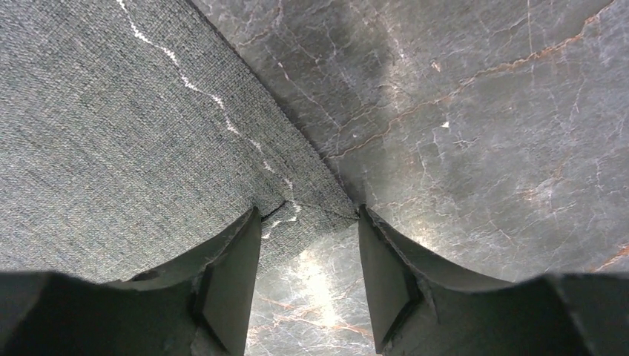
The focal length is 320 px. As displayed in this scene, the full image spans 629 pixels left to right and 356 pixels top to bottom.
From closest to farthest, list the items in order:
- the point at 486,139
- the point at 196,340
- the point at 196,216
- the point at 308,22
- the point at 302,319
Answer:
the point at 196,340, the point at 308,22, the point at 486,139, the point at 196,216, the point at 302,319

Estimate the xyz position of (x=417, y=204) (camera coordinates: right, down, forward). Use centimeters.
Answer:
(4.9, 1.2, 14.9)

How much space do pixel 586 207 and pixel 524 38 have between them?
0.292 ft

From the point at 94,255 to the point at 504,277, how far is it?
218 millimetres

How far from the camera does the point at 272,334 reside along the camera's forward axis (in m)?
0.199

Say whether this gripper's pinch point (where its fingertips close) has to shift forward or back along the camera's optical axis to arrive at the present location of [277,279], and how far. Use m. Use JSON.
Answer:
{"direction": "forward", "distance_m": 0.025}

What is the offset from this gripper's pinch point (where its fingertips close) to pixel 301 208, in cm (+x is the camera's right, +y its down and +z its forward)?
(-0.4, -0.3, 0.1)

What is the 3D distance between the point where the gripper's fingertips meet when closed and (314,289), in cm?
5.3

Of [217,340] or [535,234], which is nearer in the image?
[217,340]

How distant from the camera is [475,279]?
68 millimetres

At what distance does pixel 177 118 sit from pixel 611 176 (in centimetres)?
18.8

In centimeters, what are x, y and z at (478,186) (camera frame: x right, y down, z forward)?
(7.4, 0.3, 14.3)

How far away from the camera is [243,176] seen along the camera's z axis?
0.142 m

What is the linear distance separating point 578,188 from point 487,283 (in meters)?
0.116

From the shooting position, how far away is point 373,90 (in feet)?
0.401

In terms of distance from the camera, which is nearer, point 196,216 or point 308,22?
point 308,22

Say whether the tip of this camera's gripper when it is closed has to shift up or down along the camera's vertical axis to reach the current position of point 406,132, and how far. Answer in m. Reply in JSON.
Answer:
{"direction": "up", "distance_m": 0.036}

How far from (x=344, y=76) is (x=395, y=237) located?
61 mm

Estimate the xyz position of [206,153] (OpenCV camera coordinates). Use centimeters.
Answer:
(-4.5, -1.1, 13.7)

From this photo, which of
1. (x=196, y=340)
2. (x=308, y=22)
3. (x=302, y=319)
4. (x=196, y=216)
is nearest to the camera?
(x=196, y=340)

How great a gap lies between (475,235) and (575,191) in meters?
0.047

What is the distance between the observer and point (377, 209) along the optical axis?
15.0cm

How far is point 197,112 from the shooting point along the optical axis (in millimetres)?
127

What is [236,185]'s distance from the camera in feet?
0.474

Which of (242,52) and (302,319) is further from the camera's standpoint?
(302,319)

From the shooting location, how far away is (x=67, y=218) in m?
0.155

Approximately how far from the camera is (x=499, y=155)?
5.32 inches
